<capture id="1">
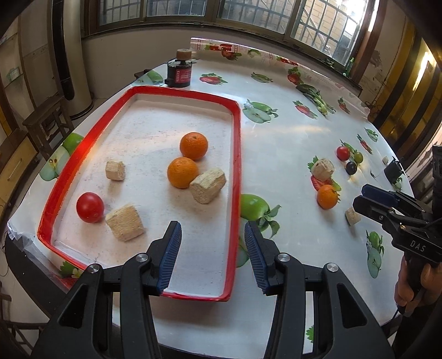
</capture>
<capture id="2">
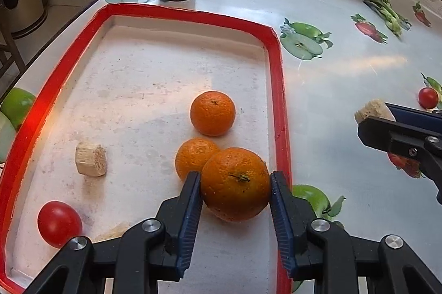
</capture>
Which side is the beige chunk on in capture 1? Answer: left
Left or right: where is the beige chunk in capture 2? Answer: left
